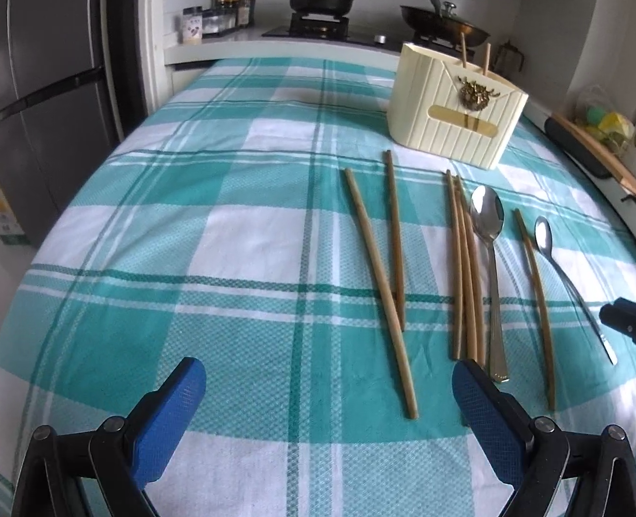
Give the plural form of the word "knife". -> The plural of "knife" is "knives".
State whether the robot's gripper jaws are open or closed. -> The gripper jaws are open.
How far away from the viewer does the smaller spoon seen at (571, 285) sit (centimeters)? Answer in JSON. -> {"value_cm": 22.6}
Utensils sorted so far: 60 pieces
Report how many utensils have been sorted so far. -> So far, 60 pieces have been sorted.
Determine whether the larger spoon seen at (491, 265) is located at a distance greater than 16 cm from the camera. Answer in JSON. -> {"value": true}
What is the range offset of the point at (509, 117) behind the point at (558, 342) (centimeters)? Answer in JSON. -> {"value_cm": 10.8}
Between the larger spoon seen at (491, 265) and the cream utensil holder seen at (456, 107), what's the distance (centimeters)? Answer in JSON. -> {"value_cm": 20.2}
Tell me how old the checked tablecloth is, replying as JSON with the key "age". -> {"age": "can't tell from the photo"}
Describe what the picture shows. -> A gripper with blue pads faces a table covered in a teal and white checked cloth, where chopsticks and metal spoons lie near a cream utensil holder in a kitchen.
